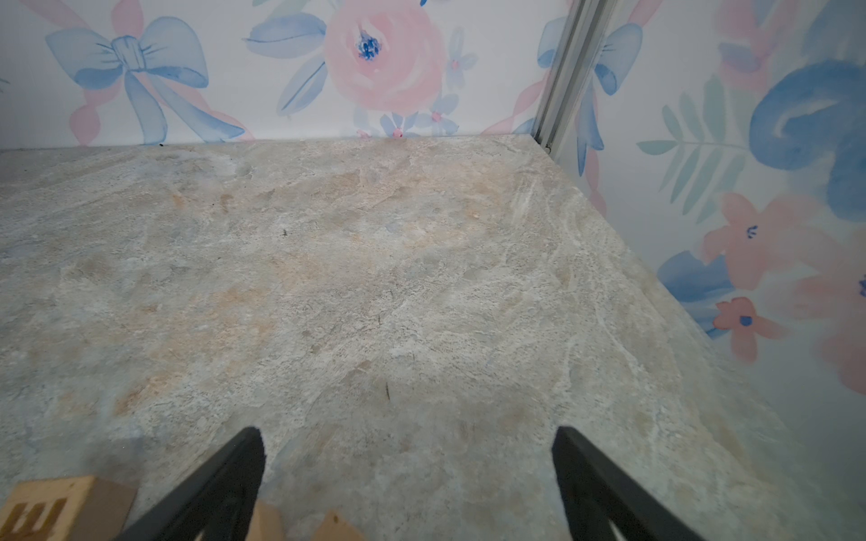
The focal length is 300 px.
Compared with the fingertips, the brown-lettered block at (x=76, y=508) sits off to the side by 133 millimetres left.
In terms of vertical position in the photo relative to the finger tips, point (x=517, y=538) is further down.
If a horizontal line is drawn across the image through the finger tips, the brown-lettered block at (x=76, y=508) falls below it.
